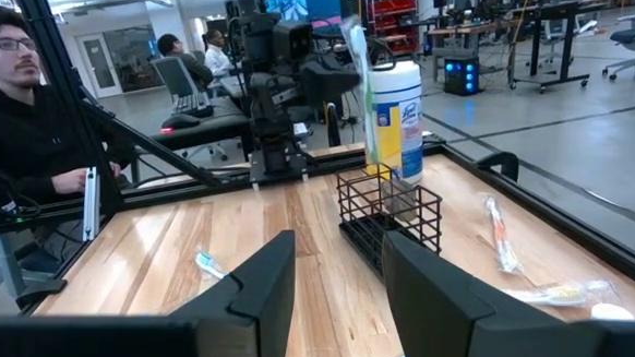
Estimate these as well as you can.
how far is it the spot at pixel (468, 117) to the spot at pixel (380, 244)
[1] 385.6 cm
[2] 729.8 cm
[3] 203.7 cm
[1] 385.6 cm
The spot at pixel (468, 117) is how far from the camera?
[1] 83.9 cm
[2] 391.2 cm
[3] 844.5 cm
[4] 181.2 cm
[2] 391.2 cm
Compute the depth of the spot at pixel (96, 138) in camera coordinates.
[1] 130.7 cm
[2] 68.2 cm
[2] 68.2 cm
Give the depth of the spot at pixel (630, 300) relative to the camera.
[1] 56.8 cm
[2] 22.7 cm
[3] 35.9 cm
[3] 35.9 cm
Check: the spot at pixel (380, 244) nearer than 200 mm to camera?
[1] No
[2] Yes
[1] No
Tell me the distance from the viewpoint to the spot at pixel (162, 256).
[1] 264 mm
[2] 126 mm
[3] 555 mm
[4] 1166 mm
[3] 555 mm
